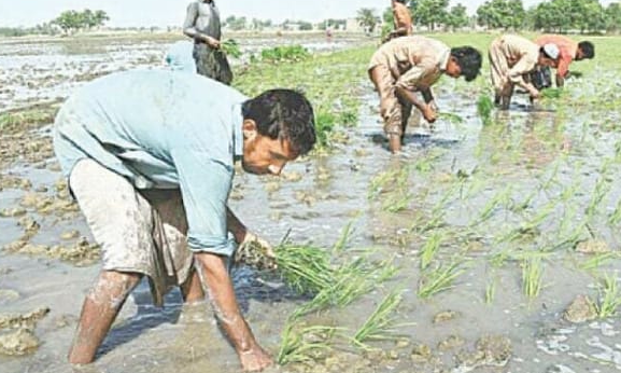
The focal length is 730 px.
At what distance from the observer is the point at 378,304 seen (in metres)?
3.26

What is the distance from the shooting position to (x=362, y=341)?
2888mm

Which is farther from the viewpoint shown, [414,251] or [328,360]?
[414,251]

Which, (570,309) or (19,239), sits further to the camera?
(19,239)

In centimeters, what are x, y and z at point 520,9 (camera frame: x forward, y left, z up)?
(7343, -2118, 1787)

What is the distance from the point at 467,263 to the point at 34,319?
6.81 feet

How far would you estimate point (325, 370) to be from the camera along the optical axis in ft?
8.75

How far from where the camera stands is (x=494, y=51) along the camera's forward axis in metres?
9.00

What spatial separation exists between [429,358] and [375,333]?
268 mm

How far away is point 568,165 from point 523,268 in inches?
111

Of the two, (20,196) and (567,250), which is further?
(20,196)

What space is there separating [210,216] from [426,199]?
2982mm

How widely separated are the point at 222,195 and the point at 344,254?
172cm

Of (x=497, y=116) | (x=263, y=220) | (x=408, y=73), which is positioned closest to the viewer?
(x=263, y=220)

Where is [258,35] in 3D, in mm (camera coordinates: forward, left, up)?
(75549, 5274, 15485)

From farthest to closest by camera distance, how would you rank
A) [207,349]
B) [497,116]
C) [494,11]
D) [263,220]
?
1. [494,11]
2. [497,116]
3. [263,220]
4. [207,349]

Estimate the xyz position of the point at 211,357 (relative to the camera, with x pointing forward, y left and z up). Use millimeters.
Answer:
(2807, 378, -653)

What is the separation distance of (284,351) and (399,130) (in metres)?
4.25

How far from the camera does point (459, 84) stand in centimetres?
1370

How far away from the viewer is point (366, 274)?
3509mm

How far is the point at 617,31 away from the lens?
73503 millimetres

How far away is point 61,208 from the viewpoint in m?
4.84

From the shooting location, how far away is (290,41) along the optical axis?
160 feet
